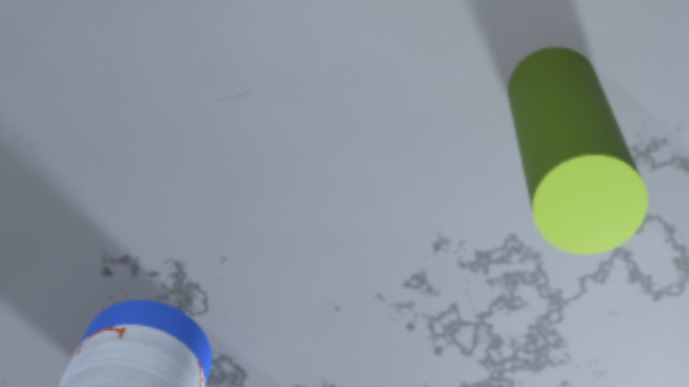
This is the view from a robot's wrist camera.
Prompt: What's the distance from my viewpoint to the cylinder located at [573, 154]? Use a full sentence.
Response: Relative to the camera, the cylinder located at [573, 154] sits at a depth of 24.5cm.

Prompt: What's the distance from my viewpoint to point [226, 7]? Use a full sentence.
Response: Relative to the camera, point [226, 7] sits at a depth of 31.0cm.

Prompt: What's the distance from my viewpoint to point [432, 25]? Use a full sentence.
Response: Relative to the camera, point [432, 25] sits at a depth of 30.8cm.

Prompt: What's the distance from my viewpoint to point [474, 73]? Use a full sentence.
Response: Relative to the camera, point [474, 73] sits at a depth of 31.5cm.

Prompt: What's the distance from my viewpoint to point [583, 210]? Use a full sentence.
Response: Relative to the camera, point [583, 210] sits at a depth of 25.0cm.

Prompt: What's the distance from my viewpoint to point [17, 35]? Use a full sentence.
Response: Relative to the camera, point [17, 35] sits at a depth of 31.9cm.

